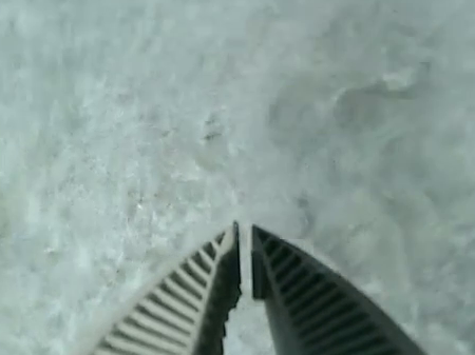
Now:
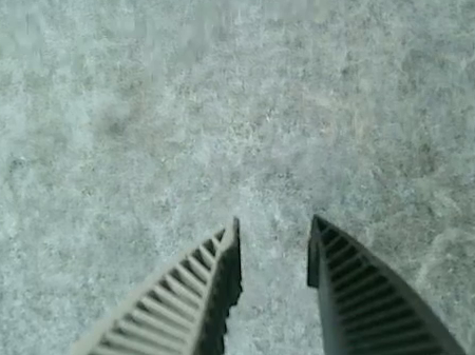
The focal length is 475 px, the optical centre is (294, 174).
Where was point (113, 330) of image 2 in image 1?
on the gripper
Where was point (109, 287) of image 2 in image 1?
out of view
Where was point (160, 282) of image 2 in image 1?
on the gripper
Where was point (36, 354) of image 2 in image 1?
out of view
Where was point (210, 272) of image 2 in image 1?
on the gripper
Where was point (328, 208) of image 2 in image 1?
hidden
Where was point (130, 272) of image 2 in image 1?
out of view
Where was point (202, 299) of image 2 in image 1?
on the gripper
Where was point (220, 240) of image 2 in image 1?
on the gripper
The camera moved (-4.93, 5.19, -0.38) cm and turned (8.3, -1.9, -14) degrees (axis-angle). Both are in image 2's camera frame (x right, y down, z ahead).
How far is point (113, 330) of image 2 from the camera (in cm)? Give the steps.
Same point in image 1: it moves with the camera, so can't triangulate
Estimated depth ≈ 8.9 cm
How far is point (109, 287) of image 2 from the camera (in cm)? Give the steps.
Same point in image 1: out of view, so can't triangulate
Estimated depth ≈ 19.2 cm
